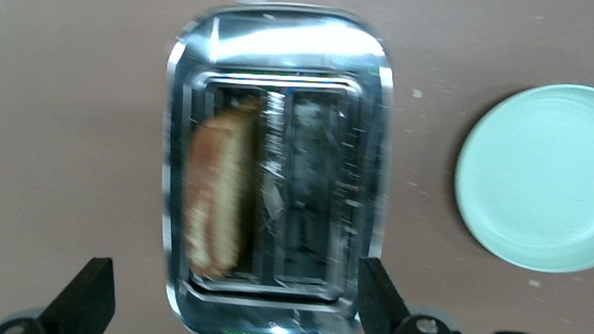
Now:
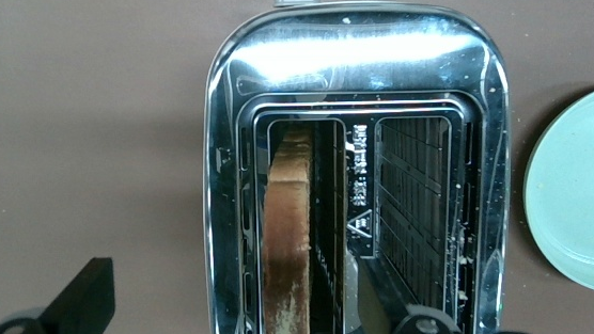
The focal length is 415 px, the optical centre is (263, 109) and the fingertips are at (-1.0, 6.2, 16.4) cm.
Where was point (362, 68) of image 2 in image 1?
[279, 52]
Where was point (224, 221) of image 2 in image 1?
[175, 156]
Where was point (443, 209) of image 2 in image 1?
[338, 162]
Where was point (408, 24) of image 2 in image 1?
[312, 20]
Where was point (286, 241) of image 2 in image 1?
[203, 163]
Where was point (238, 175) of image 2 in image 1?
[187, 123]
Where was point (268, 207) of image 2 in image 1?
[196, 141]
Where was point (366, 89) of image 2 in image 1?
[282, 67]
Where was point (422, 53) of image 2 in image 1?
[322, 43]
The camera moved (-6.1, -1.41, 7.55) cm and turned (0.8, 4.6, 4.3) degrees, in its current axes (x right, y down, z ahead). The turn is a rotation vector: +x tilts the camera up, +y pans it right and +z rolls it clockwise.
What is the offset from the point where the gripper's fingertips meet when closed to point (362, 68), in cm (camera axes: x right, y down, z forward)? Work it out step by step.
Same point in image 1: (279, 52)
Lens distortion: small
Corrected for the turn = (279, 52) rotated by (-0.8, -4.6, -4.3) degrees = (242, 58)
Shift in x = 242 - 362 = -120 px
Pixels from centre = 242 - 263 = -21 px
Depth = (focal length * move right - pixels from centre * move ahead) / shift = (415 * (-6.1) - (-21) * 7.55) / (-120) = (-2531.5 - (-158.55)) / (-120) = -2372.95 / (-120) = 19.8 cm
Right of the camera = (x - centre x) * depth / focal length = (362 - 263) * 19.8 / 415 = 4.7 cm
Down from the camera = (y - centre y) * depth / focal length = (68 - 109) * 19.8 / 415 = -2.0 cm
From the fingertips = (right, down, depth) - fingertips = (4.7, -2.0, 19.8) - (-1.0, 6.2, 16.4) = (5.7, -8.2, 3.4) cm
Would closing now pinch that exact spot? no
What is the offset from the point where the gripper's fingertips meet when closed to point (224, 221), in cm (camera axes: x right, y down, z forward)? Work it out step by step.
Same point in image 1: (175, 156)
Lens distortion: small
Corrected for the turn = (175, 156) rotated by (-0.8, -4.6, -4.3) degrees = (143, 171)
Shift in x = 143 - 224 = -81 px
Pixels from centre = 143 - 263 = -120 px
Depth = (focal length * move right - pixels from centre * move ahead) / shift = (415 * (-6.1) - (-120) * 7.55) / (-81) = (-2531.5 - (-906)) / (-81) = -1625.5 / (-81) = 20.1 cm
Right of the camera = (x - centre x) * depth / focal length = (224 - 263) * 20.1 / 415 = -1.9 cm
Down from the camera = (y - centre y) * depth / focal length = (221 - 109) * 20.1 / 415 = 5.4 cm
From the fingertips = (right, down, depth) - fingertips = (-1.9, 5.4, 20.1) - (-1.0, 6.2, 16.4) = (-0.9, -0.8, 3.7) cm
Would closing now pinch that exact spot? no
